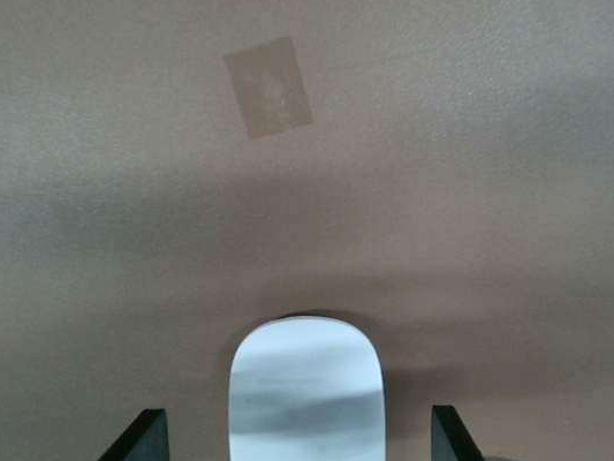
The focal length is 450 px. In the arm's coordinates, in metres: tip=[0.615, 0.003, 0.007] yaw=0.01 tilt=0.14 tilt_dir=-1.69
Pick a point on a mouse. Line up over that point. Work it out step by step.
Mouse: at (305, 421)
Where the gripper would land: (302, 411)
Offset right in the picture ≈ 0.001 m
Offset up in the picture ≈ -0.004 m
Picture right, in the arm's axes = (cos(yaw), sin(yaw)) = (cos(0.01), sin(0.01)) = (1.000, 0.010)
Picture up, in the arm's axes = (-sin(yaw), cos(yaw)) = (-0.010, 1.000)
Move = offset right * picture right + offset up * picture up = 0.001 * (1.000, 0.010) + (-0.004) * (-0.010, 1.000) = (0.001, -0.004) m
Goal = tip + move = (0.615, 0.003) + (0.001, -0.004) = (0.616, -0.001) m
Length of the move = sqrt(0.001^2 + (-0.004)^2) = 0.004 m
Lined up to begin with (within 0.02 m)? 0.004 < 0.02, so yes
